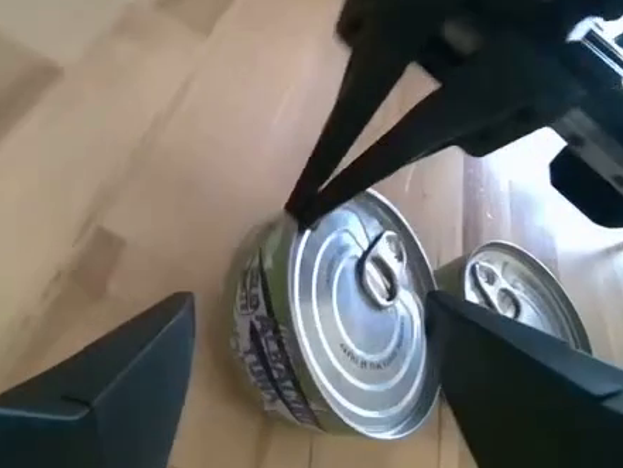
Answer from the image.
Taking the spot at (523, 125) as the reference, the spot at (47, 102) is farther away by 3 centimetres.
The straight-line distance between the spot at (565, 17) and the spot at (454, 105) is 4 centimetres.
A straight line from the spot at (523, 125) to the spot at (2, 156) would be 17 centimetres long.
